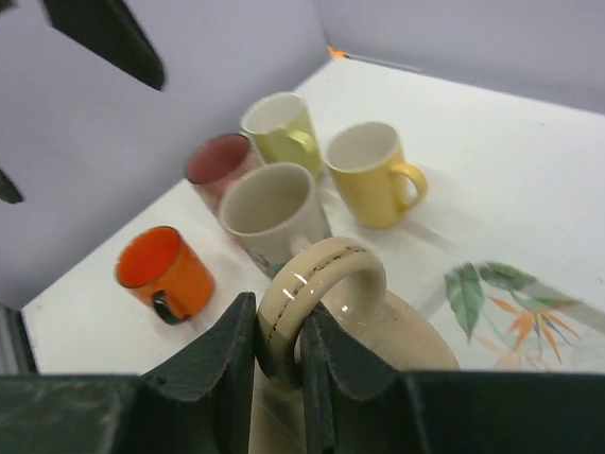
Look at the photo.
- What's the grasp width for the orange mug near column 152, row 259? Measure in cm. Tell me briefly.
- The real-world width of the orange mug near column 152, row 259 is close to 7.8 cm.
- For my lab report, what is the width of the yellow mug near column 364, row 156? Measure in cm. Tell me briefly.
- The yellow mug near column 364, row 156 is roughly 7.6 cm across.
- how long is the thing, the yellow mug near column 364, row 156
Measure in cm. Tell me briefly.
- In real life, the yellow mug near column 364, row 156 is about 11.3 cm long.
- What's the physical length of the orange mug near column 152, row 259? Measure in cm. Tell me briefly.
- Along its longest axis, the orange mug near column 152, row 259 measures 11.5 cm.
